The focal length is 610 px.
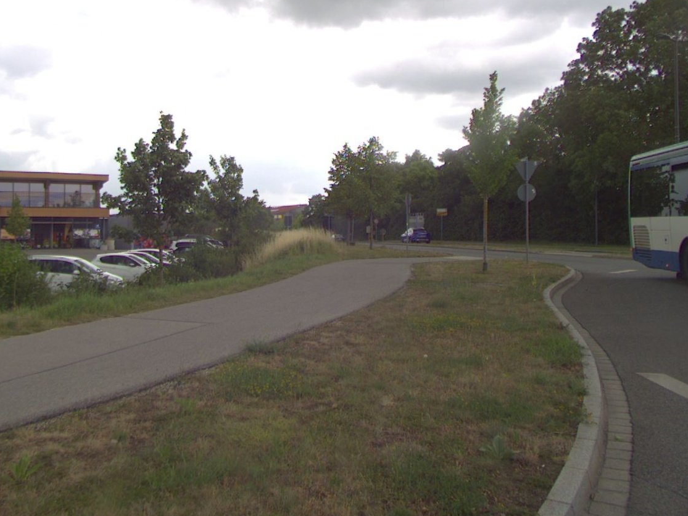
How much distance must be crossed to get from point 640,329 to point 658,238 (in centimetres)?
773

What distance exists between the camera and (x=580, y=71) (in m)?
45.4

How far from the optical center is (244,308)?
31.6 feet

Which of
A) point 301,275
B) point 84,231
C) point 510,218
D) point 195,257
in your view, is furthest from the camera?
point 84,231

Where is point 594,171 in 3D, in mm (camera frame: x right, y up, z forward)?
(15143, 5181, 39805)

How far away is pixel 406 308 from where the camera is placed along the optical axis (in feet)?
31.1

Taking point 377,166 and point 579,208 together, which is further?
point 579,208

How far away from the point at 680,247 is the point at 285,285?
857cm

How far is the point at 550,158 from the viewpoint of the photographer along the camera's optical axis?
188 feet

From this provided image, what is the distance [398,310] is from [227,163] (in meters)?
26.7

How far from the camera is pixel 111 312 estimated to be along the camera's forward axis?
920 cm

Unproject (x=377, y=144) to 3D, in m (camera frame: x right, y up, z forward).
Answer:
(1.83, 6.14, 34.46)

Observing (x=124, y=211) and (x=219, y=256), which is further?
(x=219, y=256)

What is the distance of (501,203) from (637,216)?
40.1 meters

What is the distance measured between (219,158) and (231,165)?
3.24 ft

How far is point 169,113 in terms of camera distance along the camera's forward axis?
19506mm

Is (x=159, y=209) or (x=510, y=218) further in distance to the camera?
(x=510, y=218)

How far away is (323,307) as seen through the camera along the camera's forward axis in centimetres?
994

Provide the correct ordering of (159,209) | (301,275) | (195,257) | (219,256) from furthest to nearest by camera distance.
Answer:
(219,256) > (195,257) > (159,209) > (301,275)

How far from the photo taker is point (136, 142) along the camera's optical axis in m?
18.5

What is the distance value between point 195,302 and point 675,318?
730cm

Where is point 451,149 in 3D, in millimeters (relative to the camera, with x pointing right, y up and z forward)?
(11958, 11955, 71375)

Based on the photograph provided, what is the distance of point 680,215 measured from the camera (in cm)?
1421
